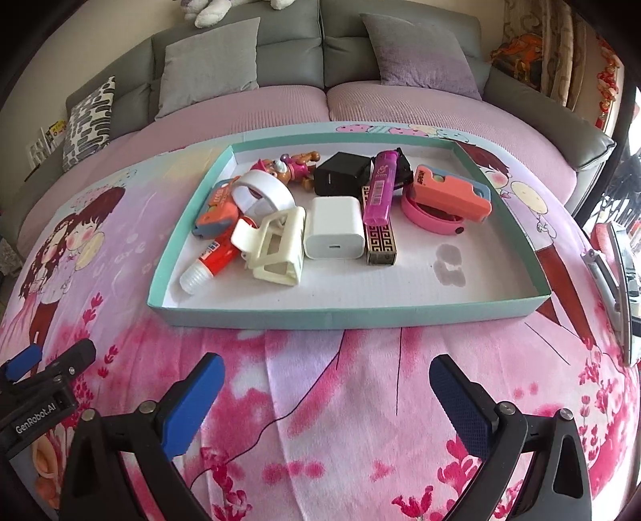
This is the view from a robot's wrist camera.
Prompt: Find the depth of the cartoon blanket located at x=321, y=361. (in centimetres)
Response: It's 14.4 cm away.

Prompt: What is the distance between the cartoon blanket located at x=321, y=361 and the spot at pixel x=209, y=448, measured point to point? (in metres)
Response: Estimated: 0.090 m.

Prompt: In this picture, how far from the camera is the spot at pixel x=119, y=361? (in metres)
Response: Depth: 0.141 m.

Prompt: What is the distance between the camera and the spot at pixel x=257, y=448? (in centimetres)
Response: Close to 11.3 cm.

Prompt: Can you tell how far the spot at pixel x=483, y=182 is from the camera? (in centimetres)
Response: Roughly 20.5 cm.

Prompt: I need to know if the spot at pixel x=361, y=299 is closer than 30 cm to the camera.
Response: Yes.

